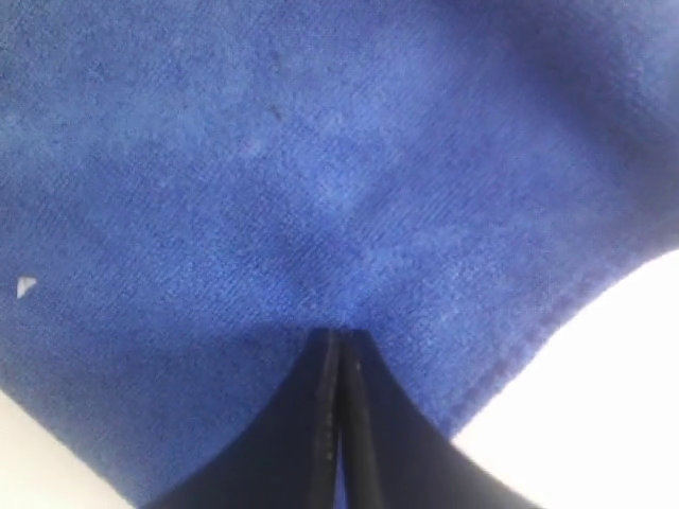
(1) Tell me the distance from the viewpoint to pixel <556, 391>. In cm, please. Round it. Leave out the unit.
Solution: 13
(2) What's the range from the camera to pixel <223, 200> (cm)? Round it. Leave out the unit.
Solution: 12
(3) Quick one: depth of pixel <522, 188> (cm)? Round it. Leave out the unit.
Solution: 11
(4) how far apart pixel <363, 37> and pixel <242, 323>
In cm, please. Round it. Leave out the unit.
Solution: 7
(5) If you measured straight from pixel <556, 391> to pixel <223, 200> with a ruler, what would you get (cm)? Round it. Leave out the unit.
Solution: 9
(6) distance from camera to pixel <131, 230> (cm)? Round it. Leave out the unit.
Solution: 12
